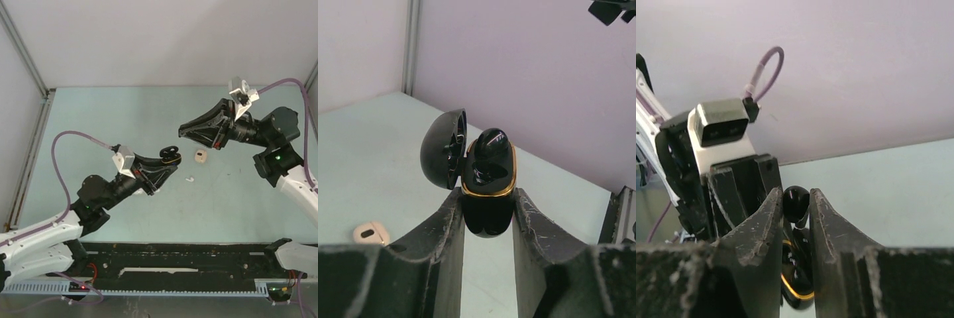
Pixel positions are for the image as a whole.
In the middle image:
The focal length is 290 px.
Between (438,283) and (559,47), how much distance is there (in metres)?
0.712

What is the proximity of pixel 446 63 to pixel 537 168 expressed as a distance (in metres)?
0.415

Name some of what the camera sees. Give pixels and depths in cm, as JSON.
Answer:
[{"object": "black charging case", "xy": [488, 215], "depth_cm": 11.7}, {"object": "glossy black earbud", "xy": [490, 147], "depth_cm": 12.8}]

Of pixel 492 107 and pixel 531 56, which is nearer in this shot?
pixel 531 56

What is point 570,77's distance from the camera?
690mm

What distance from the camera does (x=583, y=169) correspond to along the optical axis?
0.766m

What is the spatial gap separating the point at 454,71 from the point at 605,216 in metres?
0.575

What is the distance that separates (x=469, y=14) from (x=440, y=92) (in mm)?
248

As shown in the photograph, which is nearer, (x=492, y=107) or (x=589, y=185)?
(x=589, y=185)

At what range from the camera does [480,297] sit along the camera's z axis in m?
0.409

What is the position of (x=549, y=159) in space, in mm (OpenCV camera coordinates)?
(211, 1, 805)

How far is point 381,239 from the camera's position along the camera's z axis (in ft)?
1.422

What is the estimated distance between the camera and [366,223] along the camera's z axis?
1.476 ft

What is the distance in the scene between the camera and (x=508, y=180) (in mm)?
117

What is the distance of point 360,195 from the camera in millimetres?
529

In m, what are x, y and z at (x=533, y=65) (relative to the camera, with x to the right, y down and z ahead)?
(0.147, -0.241, 0.724)

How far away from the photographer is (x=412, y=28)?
0.841 m

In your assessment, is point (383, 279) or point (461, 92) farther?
point (461, 92)
